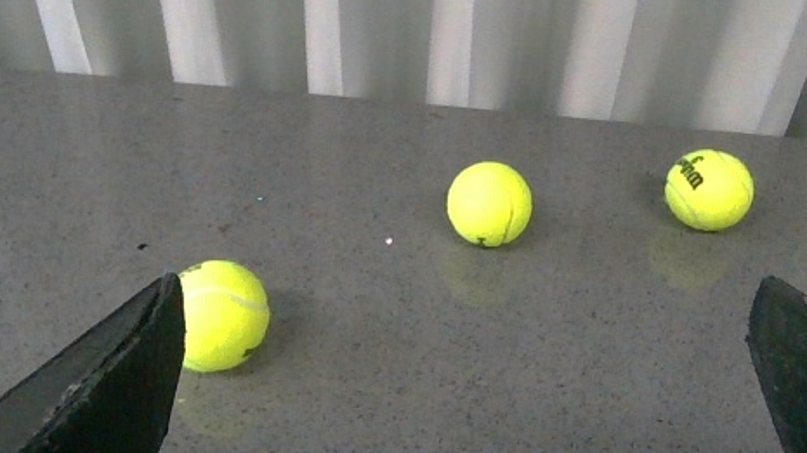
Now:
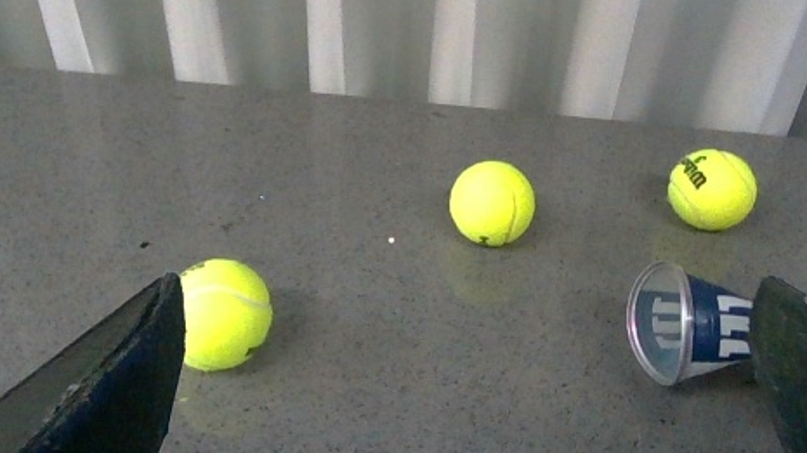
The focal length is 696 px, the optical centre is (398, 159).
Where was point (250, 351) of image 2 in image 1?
[247, 352]
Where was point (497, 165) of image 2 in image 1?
[494, 166]
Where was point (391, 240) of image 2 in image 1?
[388, 241]
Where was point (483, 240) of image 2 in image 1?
[480, 241]
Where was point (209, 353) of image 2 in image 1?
[206, 354]
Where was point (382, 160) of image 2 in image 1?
[380, 161]
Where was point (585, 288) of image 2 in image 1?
[583, 289]
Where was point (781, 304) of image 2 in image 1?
on the gripper
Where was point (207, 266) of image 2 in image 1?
[204, 267]
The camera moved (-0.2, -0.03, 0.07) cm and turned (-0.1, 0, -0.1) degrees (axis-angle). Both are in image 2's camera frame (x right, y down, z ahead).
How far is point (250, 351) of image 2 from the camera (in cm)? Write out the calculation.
Same point in image 1: (247, 352)
Lens distortion: small
Corrected for the turn = (247, 352) rotated by (0.1, 0, 0.1) degrees = (247, 350)
Shift in x = 247 - 250 = -3 px, too small to triangulate
Depth ~ 42.7 cm
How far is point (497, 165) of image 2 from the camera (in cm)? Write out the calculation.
Same point in image 1: (494, 166)
Lens distortion: small
Corrected for the turn = (494, 166) rotated by (0.1, 0, 0.1) degrees = (494, 165)
Shift in x = 494 - 497 = -3 px, too small to triangulate
Depth ~ 54.3 cm
